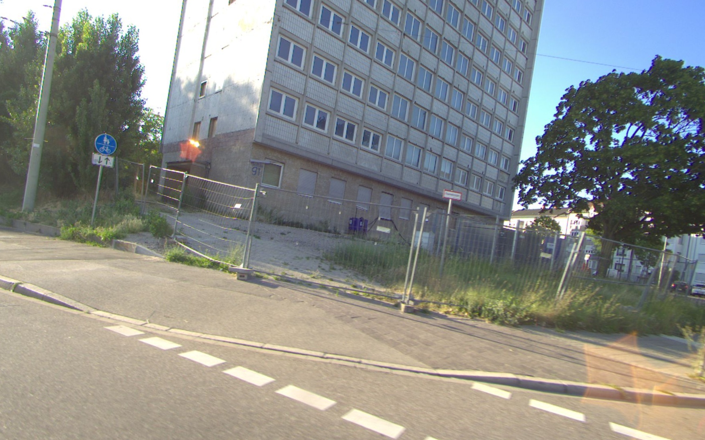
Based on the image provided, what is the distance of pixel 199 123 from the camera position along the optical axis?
26531 millimetres

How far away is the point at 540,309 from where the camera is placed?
8.59 metres

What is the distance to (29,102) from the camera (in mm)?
18957

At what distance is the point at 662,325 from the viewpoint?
10410 millimetres

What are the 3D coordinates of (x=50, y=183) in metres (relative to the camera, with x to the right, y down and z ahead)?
(-12.71, -1.48, 16.47)

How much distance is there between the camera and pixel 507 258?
12428mm

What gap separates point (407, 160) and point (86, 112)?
69.2ft

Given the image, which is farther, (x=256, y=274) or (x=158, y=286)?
(x=256, y=274)

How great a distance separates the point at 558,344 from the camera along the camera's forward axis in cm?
712

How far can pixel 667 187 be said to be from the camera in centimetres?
1776

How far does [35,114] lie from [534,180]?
25343 mm

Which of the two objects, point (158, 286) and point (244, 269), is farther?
point (244, 269)

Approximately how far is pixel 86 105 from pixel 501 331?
56.4ft

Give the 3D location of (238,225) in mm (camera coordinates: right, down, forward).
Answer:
(-5068, 245, 17559)

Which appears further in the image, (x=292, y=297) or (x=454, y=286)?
(x=454, y=286)

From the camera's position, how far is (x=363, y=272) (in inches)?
440

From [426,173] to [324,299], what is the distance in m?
23.4

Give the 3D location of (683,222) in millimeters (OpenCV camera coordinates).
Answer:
(14347, 115, 17674)

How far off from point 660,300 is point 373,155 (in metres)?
17.0

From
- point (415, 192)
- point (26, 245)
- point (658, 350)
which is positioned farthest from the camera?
point (415, 192)

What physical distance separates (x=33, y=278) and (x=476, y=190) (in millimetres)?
33112

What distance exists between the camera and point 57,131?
16.3m

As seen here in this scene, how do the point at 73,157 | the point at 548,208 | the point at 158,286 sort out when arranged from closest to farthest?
the point at 158,286, the point at 73,157, the point at 548,208
